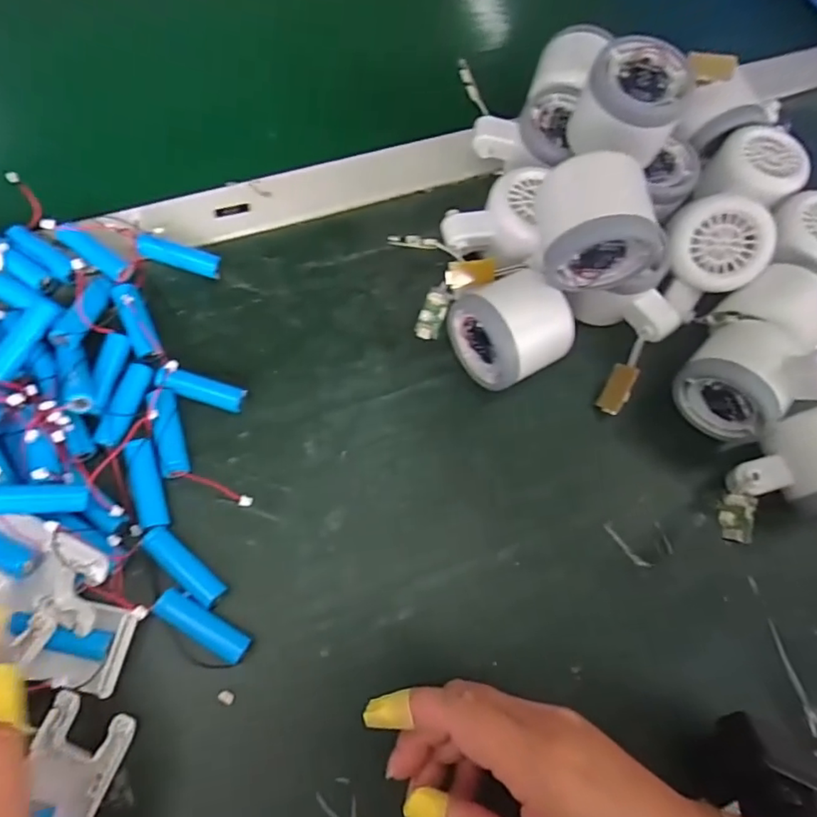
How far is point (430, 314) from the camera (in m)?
0.364
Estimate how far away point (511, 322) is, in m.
0.315
